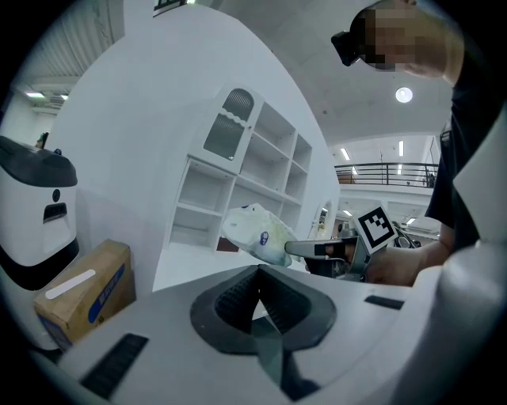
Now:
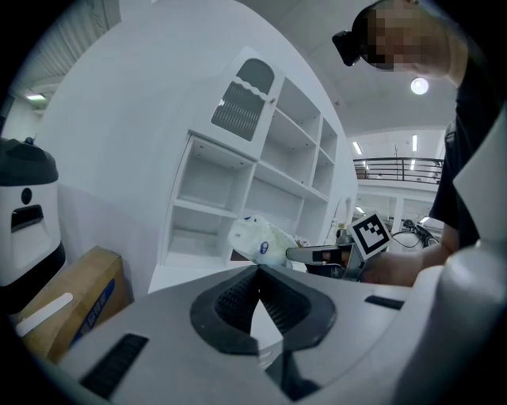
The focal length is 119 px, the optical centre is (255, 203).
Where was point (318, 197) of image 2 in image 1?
[292, 201]
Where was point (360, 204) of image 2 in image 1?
[347, 207]
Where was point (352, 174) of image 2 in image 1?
[333, 180]
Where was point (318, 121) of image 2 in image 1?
[292, 137]
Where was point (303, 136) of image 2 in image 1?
[277, 152]
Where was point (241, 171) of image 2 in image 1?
[226, 181]
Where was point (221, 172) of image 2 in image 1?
[211, 182]
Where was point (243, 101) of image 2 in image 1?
[227, 128]
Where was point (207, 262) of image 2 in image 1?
[200, 250]
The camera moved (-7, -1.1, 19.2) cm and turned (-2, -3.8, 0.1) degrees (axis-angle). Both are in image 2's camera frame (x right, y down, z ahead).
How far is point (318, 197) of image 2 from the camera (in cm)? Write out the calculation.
Same point in image 1: (292, 201)
Lens distortion: too large to triangulate
Depth: about 81.9 cm
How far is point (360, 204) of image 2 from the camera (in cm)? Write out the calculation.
Same point in image 1: (347, 207)
Lens distortion: too large to triangulate
Depth: about 420.6 cm
